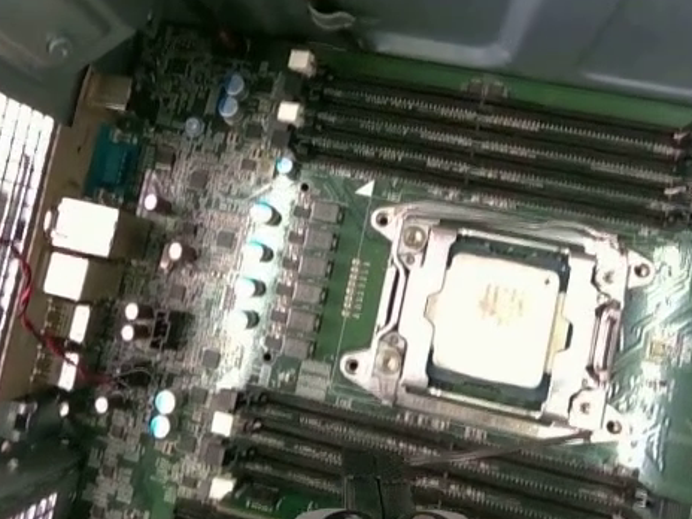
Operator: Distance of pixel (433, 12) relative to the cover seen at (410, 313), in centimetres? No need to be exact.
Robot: 10 cm
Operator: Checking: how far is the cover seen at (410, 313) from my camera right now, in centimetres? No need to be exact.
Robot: 22 cm
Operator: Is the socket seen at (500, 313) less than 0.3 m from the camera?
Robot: yes
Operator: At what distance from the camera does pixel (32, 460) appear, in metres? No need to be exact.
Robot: 0.21 m
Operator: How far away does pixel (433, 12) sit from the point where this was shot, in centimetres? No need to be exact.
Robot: 20 cm
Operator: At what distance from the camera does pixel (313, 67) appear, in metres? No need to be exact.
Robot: 0.21 m
